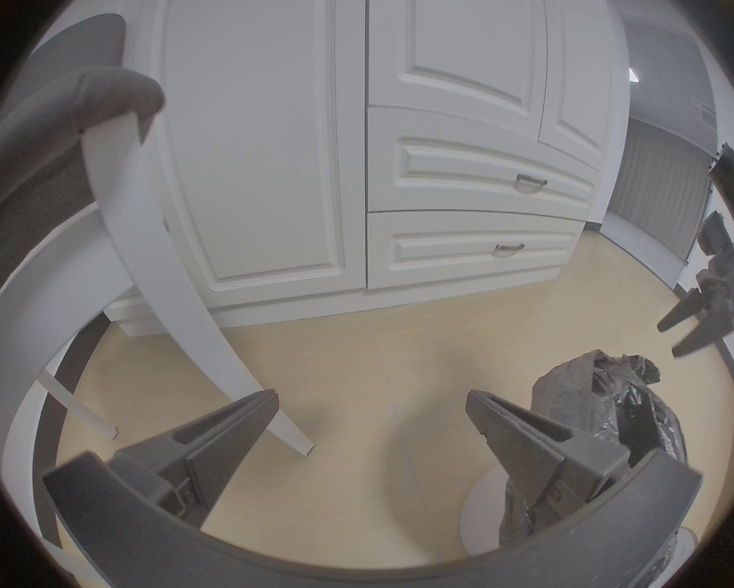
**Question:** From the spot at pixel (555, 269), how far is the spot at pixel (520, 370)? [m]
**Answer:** 0.514 meters or so.

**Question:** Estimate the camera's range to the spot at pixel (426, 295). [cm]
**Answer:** The camera is 55.8 centimeters from the spot at pixel (426, 295).

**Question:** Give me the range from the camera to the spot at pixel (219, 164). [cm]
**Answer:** Roughly 26.2 centimeters from the viewpoint.

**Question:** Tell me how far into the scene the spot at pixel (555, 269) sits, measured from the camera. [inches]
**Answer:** The camera is 24.4 inches from the spot at pixel (555, 269).

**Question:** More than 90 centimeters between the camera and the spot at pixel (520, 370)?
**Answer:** Nope

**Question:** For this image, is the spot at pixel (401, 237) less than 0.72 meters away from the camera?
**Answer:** Yep

